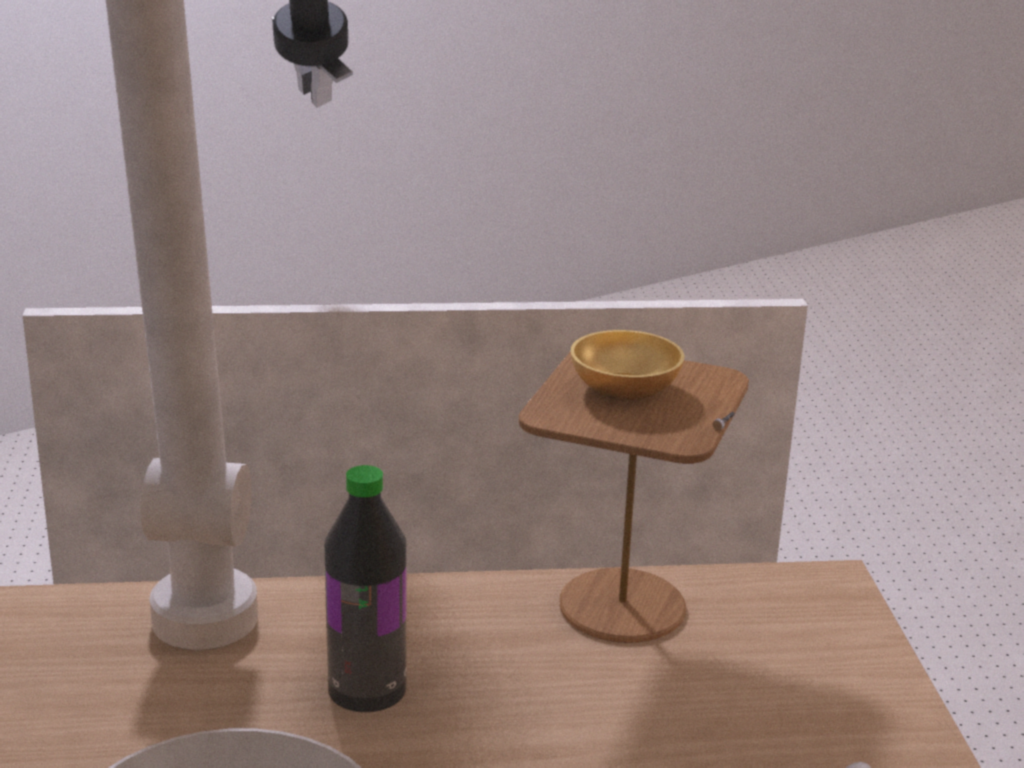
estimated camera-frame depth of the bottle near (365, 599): 1.26 meters.
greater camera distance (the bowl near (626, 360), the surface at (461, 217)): The surface at (461, 217).
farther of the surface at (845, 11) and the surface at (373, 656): The surface at (845, 11).
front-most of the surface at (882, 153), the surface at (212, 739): The surface at (212, 739).
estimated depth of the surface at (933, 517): 3.35 meters.
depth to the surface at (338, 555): 1.25 meters.
